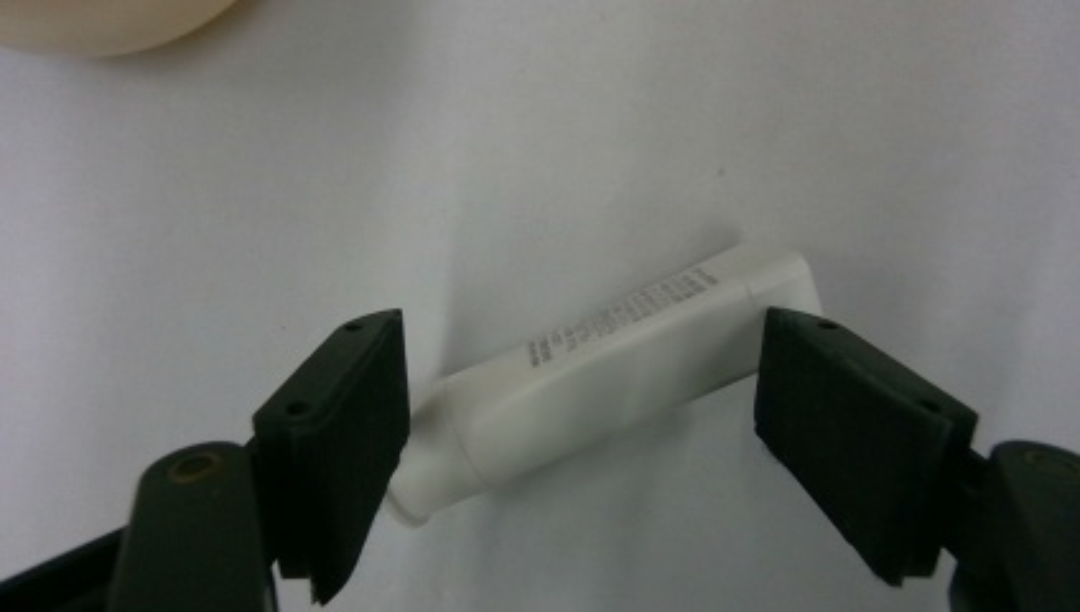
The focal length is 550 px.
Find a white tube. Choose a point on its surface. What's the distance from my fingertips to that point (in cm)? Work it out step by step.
Where the fingertips would meet: pixel (590, 338), depth ≈ 11.2 cm
White tube: pixel (518, 411), depth ≈ 10.6 cm
Forward = object depth - fingertip depth = 10.6 - 11.2 = -0.6 cm
Right of the fingertips ≈ -1.4 cm
Down from the fingertips ≈ 1.4 cm
Straight-line distance = √(forward² + right² + down²) = √((-0.6)² + (-1.4)² + 1.4²) = 2.1 cm
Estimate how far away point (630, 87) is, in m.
0.119
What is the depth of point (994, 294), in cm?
11.7
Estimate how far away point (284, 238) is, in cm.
12.7
